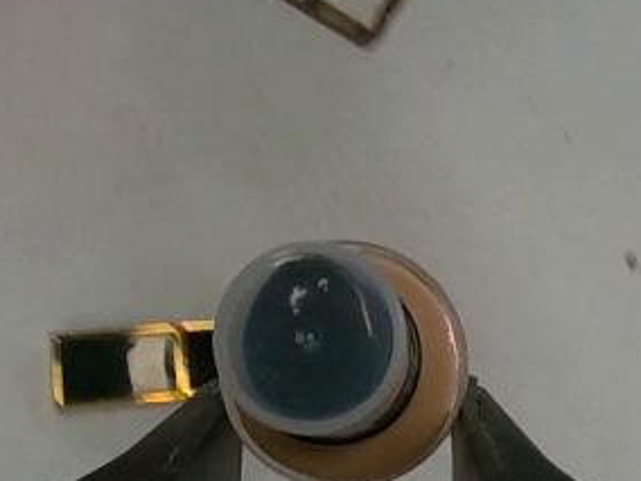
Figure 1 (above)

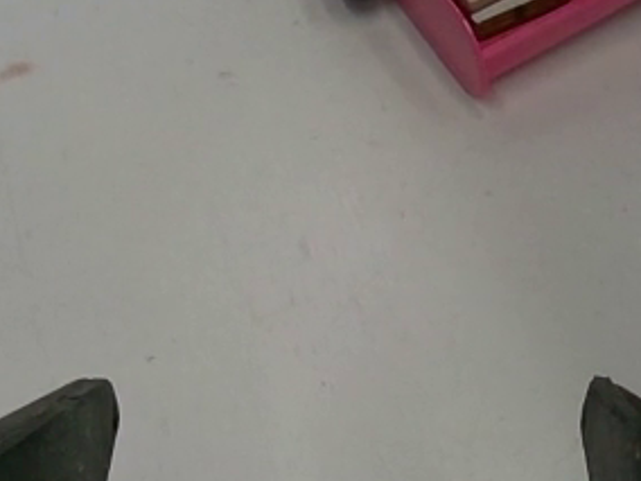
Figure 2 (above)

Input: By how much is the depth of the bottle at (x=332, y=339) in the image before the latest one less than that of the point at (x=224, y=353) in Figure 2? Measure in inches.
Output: 10.5 inches.
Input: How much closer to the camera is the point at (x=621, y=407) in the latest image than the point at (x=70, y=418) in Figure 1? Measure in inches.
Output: 6.0 inches.
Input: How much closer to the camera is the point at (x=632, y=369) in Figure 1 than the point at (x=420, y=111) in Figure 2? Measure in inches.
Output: 3.2 inches.
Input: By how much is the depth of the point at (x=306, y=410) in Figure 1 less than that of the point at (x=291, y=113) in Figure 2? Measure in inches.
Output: 12.6 inches.
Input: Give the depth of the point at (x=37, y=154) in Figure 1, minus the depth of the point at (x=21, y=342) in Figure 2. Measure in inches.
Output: -2.9 inches.
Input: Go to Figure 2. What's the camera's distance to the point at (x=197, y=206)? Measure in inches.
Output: ~15.6 inches.
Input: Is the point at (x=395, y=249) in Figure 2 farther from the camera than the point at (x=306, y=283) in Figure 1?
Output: Yes.
